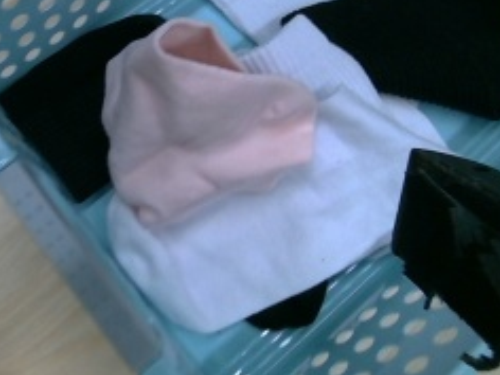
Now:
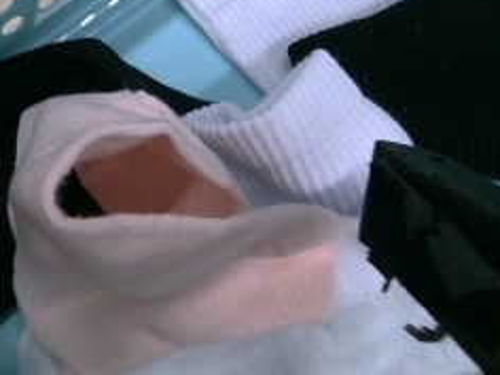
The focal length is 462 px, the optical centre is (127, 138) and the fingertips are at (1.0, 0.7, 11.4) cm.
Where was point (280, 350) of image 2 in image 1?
[286, 210]
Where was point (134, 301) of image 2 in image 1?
[190, 151]
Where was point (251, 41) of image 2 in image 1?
[255, 19]
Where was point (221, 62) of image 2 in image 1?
[236, 33]
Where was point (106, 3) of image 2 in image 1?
out of view
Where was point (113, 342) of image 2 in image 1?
[177, 182]
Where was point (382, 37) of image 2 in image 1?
[342, 11]
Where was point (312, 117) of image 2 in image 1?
[296, 51]
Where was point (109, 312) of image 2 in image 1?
[174, 162]
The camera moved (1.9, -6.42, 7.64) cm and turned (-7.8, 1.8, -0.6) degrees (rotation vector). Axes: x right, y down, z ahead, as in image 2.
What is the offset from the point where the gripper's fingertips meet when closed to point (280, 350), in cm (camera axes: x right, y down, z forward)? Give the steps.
In image 1: (286, 210)
Lens distortion: small
With the camera's turn undone = (286, 210) rotated by (7.8, -1.8, 0.6) degrees = (268, 148)
Disparity in y = 148 - 350 = -202 px
Pixels from centre = 148 - 138 = 10 px
Depth = (focal length · move down - pixels from centre · move ahead) / disparity = (462 · (-6.42) - 10 · 7.64) / (-202) = (-2966.04 - 76.4) / (-202) = -3042.44 / (-202) = 15.1 cm
Right of the camera = (x - centre x) · depth / focal length = (280 - 127) · 15.1 / 462 = 5.0 cm
Down from the camera = (y - centre y) · depth / focal length = (350 - 138) · 15.1 / 462 = 6.9 cm
Offset = (right, down, depth) - fingertips = (5.0, 6.9, 15.1) - (1.0, 0.7, 11.4) = (4.0, 6.2, 3.7) cm
Is that point where the fingertips would close? no
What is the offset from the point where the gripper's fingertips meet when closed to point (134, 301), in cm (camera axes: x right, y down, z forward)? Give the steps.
In image 1: (190, 151)
Lens distortion: small
With the camera's turn undone = (190, 151) rotated by (7.8, -1.8, 0.6) degrees = (176, 89)
Disparity in y = 89 - 301 = -212 px
Pixels from centre = 89 - 138 = -49 px
Depth = (focal length · move down - pixels from centre · move ahead) / disparity = (462 · (-6.42) - (-49) · 7.64) / (-212) = (-2966.04 - (-374.36)) / (-212) = -2591.68 / (-212) = 12.2 cm
Right of the camera = (x - centre x) · depth / focal length = (134 - 127) · 12.2 / 462 = 0.2 cm
Down from the camera = (y - centre y) · depth / focal length = (301 - 138) · 12.2 / 462 = 4.3 cm
Offset = (right, down, depth) - fingertips = (0.2, 4.3, 12.2) - (1.0, 0.7, 11.4) = (-0.8, 3.6, 0.8) cm
Is that point where the fingertips would close? no
